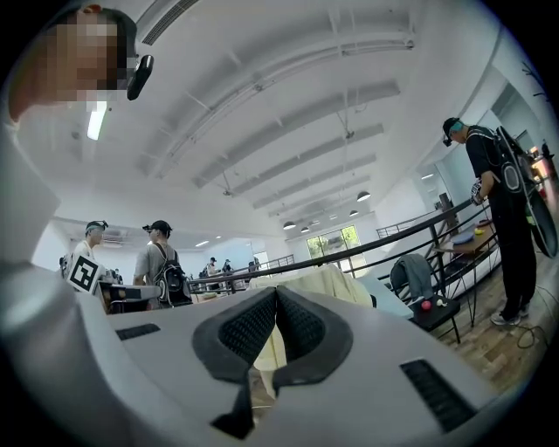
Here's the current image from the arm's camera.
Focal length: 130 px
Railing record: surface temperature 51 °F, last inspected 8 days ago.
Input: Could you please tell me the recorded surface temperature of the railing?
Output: 51 °F
Input: Tell which is farther away: pixel (x=379, y=244) or pixel (x=212, y=198).
Output: pixel (x=212, y=198)
Input: Check whether the distance from the camera to the garment near (x=327, y=281) is below 0.7 meters. True or false?
Output: True.
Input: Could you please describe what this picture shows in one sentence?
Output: A wide-angle view past a dark-tipped gripper shows a bright indoor space with a white ceiling, a dark railing and several people, some wearing caps and backpacks.
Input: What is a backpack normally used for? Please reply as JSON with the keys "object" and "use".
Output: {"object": "backpack", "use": "carrying belongings on the back"}
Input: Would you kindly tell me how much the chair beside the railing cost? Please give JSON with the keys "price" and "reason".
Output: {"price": null, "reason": "The price of the chair can't be told from the photo."}
